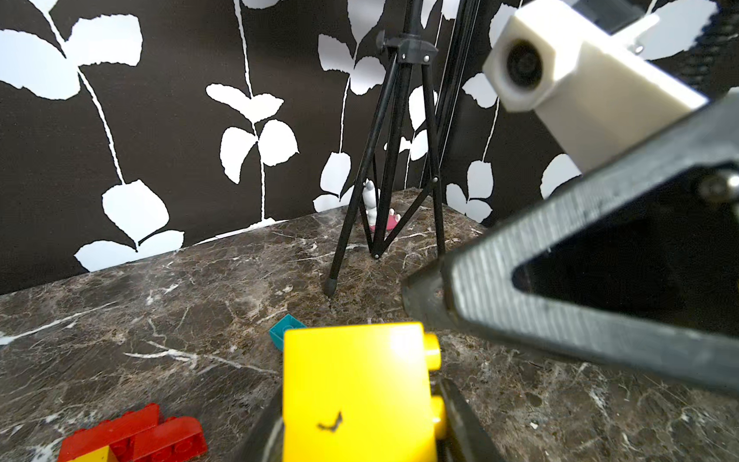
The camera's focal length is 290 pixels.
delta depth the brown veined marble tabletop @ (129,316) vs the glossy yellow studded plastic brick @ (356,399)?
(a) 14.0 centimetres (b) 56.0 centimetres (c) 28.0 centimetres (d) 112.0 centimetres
c
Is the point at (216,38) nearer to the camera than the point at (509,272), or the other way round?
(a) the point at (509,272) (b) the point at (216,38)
a
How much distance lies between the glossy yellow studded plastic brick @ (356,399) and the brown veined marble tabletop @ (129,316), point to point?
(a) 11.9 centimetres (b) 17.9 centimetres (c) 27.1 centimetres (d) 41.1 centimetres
d
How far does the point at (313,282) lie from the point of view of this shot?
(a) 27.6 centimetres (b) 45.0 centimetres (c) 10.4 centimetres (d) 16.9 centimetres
b
